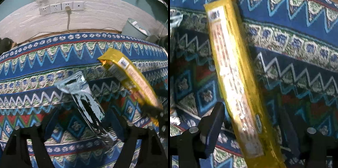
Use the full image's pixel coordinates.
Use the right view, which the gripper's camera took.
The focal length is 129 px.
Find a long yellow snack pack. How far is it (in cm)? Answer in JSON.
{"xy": [236, 80], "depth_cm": 10.9}
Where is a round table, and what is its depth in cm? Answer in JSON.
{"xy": [329, 55], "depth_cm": 13.4}
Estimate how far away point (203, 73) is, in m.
0.15
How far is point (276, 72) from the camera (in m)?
0.14
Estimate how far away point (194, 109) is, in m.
0.14
